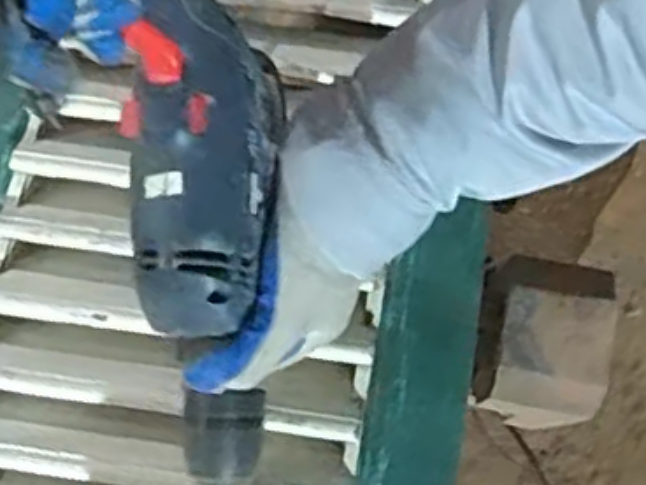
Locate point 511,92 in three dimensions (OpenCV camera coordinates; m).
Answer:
(0.075, -0.059, 0.385)

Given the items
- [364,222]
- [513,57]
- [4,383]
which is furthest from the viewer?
[4,383]

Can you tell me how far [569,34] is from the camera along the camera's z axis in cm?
37.2

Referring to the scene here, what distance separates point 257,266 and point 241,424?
0.083 metres

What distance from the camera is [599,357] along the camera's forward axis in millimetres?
556

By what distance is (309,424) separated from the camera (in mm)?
537

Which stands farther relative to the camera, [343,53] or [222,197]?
[343,53]

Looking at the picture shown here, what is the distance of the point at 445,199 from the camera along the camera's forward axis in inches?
17.05

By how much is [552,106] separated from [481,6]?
54 mm

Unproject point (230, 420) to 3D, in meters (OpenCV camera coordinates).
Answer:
(-0.045, 0.088, 0.494)

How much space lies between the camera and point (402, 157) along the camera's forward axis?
428mm

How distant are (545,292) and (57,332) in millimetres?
281

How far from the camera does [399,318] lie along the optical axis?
553 mm

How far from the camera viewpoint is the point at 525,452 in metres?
1.213

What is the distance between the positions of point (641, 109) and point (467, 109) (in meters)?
0.070

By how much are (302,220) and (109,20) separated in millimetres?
122

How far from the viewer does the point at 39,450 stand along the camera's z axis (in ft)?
1.761

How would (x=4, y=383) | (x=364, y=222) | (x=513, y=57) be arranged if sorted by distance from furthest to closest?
(x=4, y=383), (x=364, y=222), (x=513, y=57)

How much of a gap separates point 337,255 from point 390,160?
54mm

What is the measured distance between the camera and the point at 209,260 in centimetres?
46.0

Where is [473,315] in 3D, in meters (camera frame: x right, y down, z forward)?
(0.086, 0.041, 0.556)

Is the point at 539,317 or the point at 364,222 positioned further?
the point at 539,317
